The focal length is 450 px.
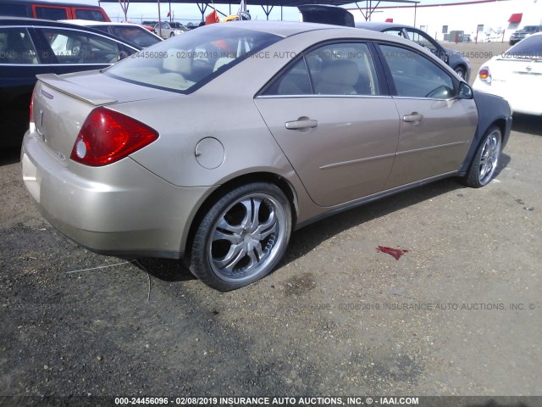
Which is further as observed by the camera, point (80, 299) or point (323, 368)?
point (80, 299)

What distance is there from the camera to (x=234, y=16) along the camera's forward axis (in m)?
12.5

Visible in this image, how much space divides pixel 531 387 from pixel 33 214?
12.0 ft

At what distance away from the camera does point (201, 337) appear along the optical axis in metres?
2.39

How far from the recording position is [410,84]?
3707 mm

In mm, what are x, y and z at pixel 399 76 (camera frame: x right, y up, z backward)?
(1033, 1019, -3588)

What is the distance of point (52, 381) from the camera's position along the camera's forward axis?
6.73 feet

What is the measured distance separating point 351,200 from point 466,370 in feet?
4.85

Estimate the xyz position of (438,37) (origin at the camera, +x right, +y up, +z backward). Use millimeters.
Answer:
(19883, 19682, -52969)

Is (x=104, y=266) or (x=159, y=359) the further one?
(x=104, y=266)

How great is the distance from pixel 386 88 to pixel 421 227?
121cm

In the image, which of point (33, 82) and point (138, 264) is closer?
point (138, 264)

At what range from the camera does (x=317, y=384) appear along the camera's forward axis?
2115 mm

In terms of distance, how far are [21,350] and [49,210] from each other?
28.6 inches

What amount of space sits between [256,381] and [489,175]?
3859 millimetres

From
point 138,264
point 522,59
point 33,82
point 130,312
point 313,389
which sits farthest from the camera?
point 522,59

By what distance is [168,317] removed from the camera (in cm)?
253

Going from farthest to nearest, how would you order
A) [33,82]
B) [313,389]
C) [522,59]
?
[522,59]
[33,82]
[313,389]

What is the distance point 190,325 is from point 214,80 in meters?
1.41

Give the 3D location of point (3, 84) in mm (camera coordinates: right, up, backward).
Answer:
(-2698, 1202, -4500)

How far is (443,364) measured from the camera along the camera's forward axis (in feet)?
7.44

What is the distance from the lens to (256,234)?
283 cm

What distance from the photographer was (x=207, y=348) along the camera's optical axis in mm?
2307
